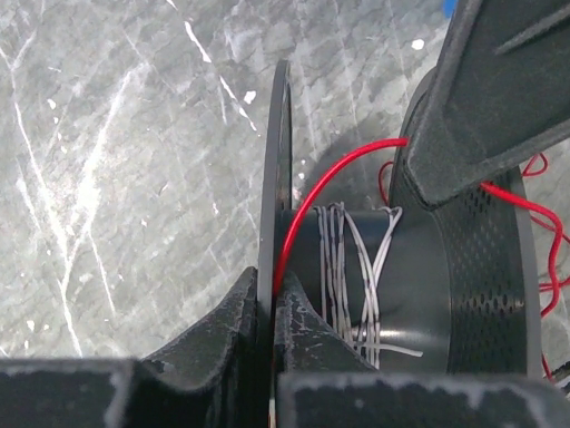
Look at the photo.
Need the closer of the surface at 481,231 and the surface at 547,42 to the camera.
the surface at 547,42
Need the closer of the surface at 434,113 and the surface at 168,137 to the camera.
the surface at 434,113
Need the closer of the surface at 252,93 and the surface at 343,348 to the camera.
the surface at 343,348
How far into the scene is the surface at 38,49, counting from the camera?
around 314mm
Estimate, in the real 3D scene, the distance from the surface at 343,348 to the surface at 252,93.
around 248mm
